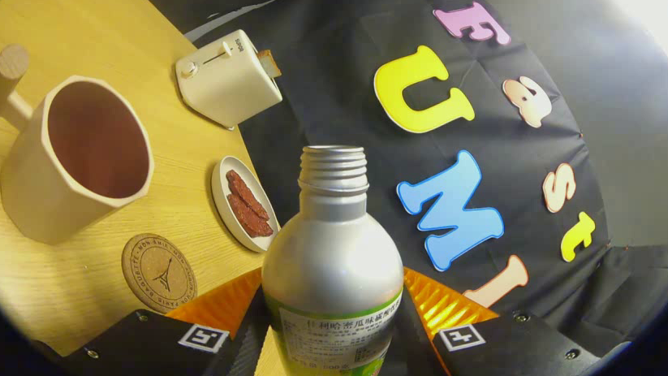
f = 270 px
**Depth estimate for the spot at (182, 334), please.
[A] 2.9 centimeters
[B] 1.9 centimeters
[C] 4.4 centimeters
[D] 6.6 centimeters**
[D]

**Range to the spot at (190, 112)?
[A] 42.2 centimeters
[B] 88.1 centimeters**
[A]

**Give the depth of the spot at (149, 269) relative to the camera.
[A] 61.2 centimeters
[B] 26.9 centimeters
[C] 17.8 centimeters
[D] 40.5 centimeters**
[C]

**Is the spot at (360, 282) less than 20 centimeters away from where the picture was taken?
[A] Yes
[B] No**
[A]

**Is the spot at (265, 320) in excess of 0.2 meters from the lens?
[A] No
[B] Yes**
[A]

